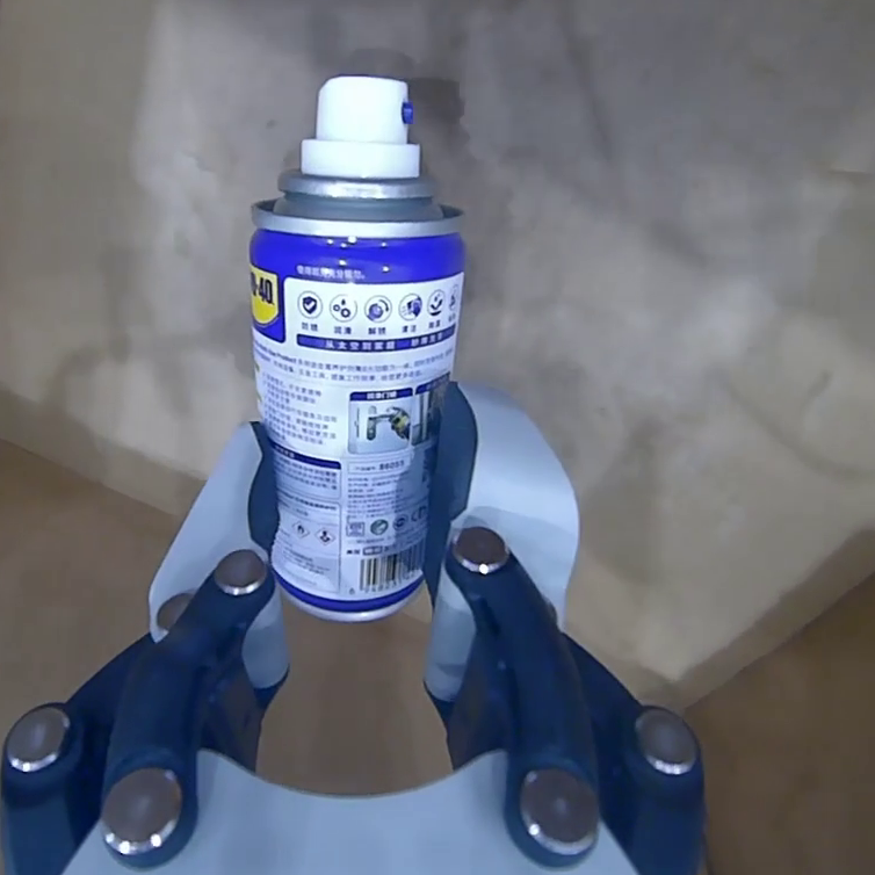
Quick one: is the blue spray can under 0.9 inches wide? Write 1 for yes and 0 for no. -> 0
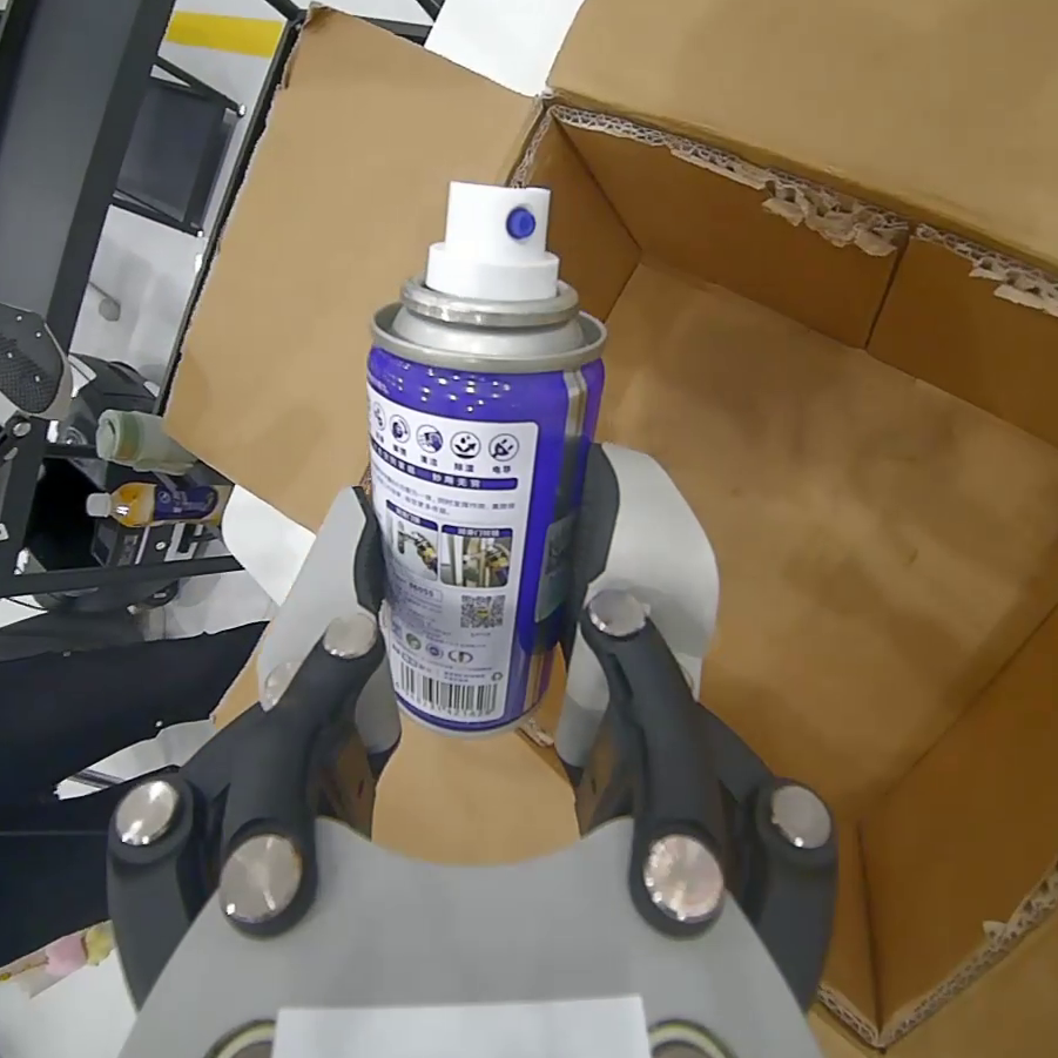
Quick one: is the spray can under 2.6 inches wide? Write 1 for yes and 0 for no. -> 1
